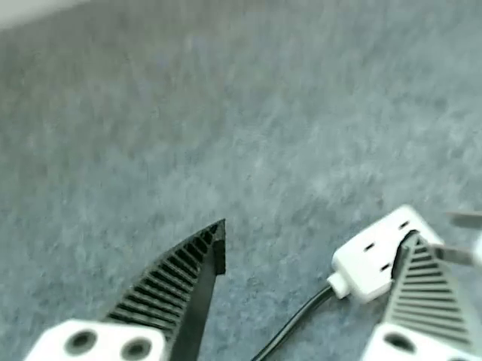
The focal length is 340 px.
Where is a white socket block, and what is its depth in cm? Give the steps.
Pixel: (374, 256)
Edge pixels: (334, 292), (424, 220)
Span in the image = sqrt((424 - 334)**2 + (292 - 220)**2) = 115 px
Real span ~ 5.9 cm
Depth = focal length * real span / span in the image = 340 * 5.9 / 115 = 17.4 cm
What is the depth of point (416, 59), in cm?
25.2
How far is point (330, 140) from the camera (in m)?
0.228
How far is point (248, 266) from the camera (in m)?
0.195
